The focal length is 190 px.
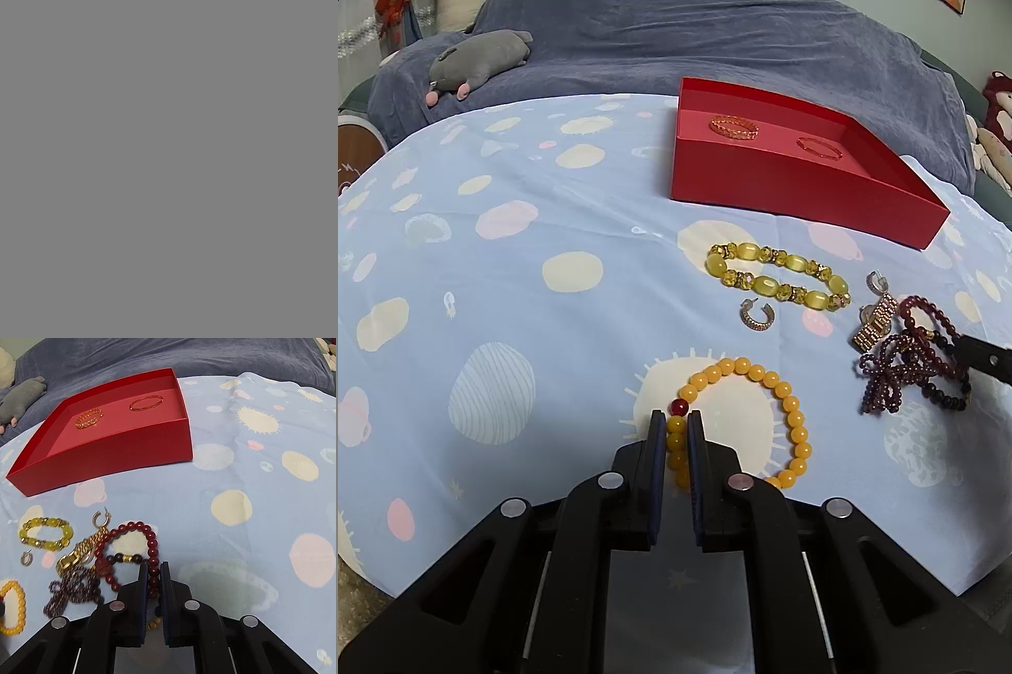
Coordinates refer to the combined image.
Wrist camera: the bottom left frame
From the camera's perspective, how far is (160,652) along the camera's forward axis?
0.319 feet

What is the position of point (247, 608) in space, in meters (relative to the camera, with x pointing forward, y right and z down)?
(0.105, 0.055, 0.067)

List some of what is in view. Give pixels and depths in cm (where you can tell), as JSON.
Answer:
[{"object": "red cardboard tray", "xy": [122, 452], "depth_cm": 17.7}, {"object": "dark red round-bead bracelet", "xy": [152, 549]}]

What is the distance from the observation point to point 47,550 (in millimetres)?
161

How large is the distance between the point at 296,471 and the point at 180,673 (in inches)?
8.15

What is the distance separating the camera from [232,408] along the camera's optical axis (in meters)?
0.241

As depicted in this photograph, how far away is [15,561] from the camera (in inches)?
6.31

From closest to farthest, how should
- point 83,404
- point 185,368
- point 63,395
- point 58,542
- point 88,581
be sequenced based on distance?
point 88,581
point 58,542
point 83,404
point 185,368
point 63,395

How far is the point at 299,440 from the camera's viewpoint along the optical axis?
0.189 meters

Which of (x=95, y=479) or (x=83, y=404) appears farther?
(x=83, y=404)

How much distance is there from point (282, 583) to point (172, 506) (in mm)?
110

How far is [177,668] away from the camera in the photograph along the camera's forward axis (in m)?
0.088

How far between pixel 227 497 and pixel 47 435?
31.5 centimetres

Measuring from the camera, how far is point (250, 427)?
0.211m

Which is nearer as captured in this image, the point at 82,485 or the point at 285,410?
the point at 82,485

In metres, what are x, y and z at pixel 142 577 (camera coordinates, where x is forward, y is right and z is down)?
(0.097, -0.013, 0.039)

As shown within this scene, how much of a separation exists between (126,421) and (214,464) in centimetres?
17.3

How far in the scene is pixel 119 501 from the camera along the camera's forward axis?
17.7 centimetres
